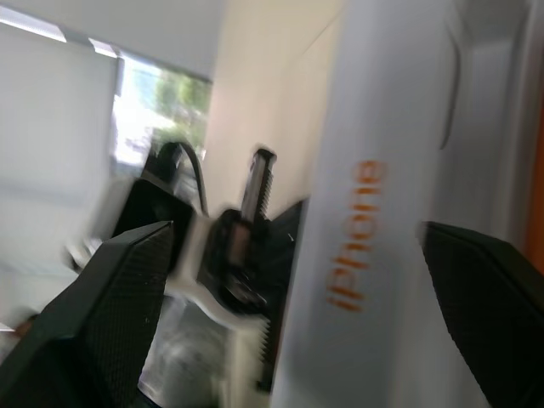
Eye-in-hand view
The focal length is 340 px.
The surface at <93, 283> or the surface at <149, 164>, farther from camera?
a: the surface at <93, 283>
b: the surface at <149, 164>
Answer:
b
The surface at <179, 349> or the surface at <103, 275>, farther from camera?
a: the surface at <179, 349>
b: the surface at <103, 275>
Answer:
a
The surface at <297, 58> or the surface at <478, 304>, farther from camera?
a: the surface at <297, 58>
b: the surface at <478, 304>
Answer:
a
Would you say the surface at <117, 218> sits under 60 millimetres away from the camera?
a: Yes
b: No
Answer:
b
